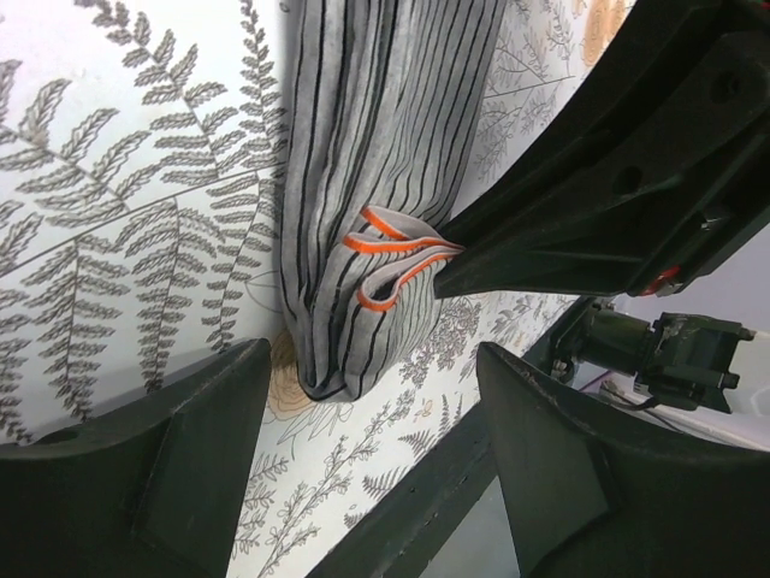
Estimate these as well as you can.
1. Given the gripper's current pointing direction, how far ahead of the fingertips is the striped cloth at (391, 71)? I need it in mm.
60 mm
